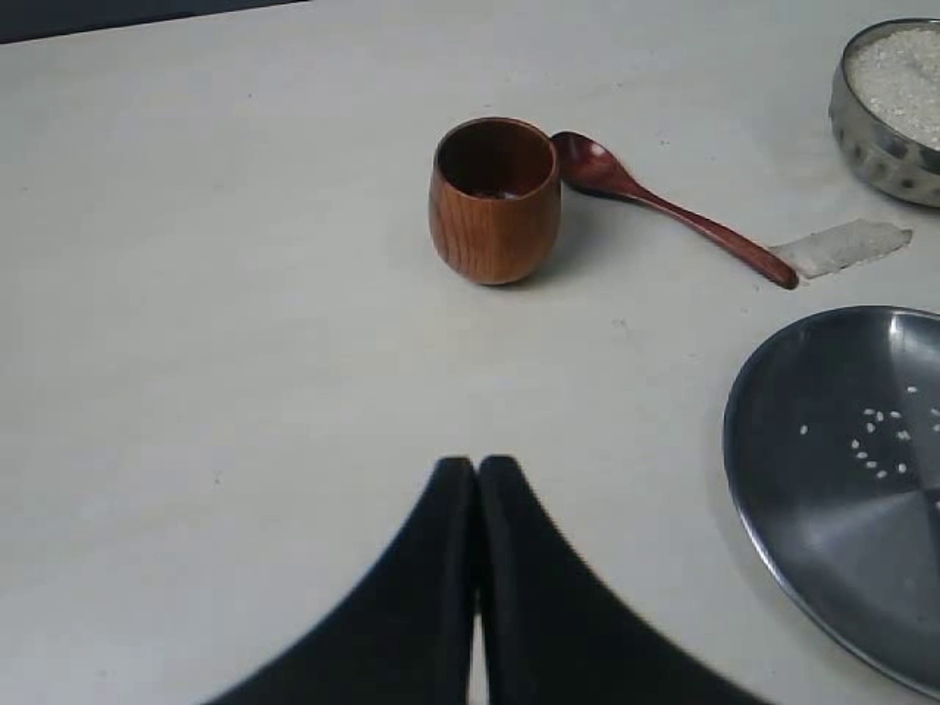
What lateral offset separates the bowl at pixel (889,160) from the gripper's fingertips? I need it in centimetres. No need to be exact.

Maybe 25 cm right.

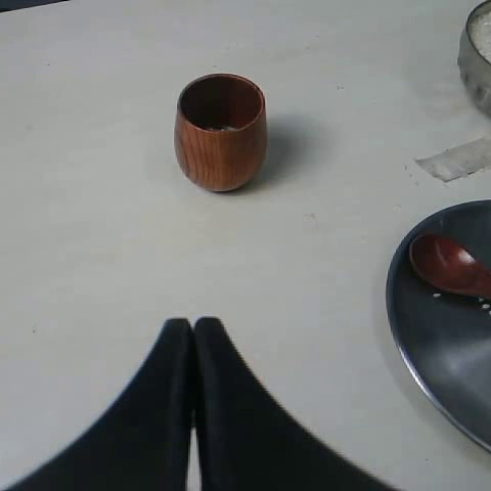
What lateral offset separates the spoon at pixel (441,261) from the gripper's fingertips? I need it in centimetres. No need to be exact.

Maybe 18 cm right.

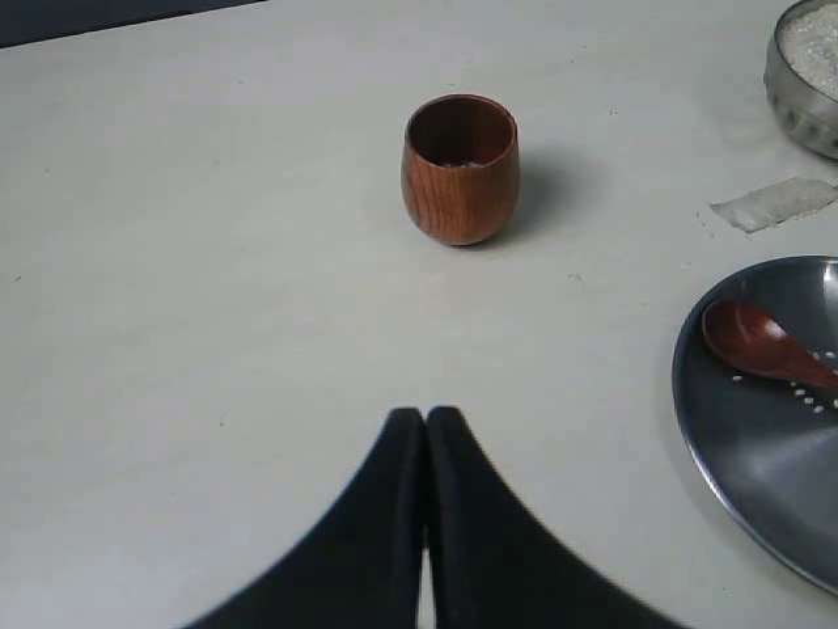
What lateral offset separates the cup at pixel (461,171) from the gripper's fingertips? I need it in centimetres. No need to be exact.

Maybe 2 cm right.

